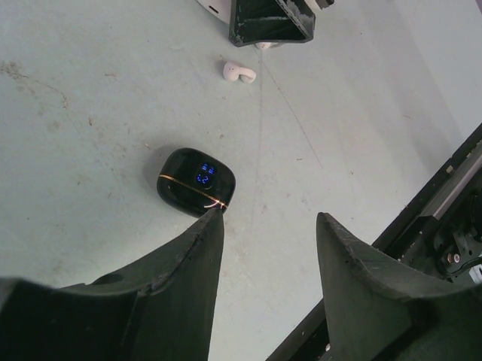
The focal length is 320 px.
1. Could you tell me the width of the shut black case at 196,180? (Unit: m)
0.052 metres
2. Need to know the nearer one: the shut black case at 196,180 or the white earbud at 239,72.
The shut black case
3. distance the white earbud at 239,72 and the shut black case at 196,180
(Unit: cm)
9.8 centimetres
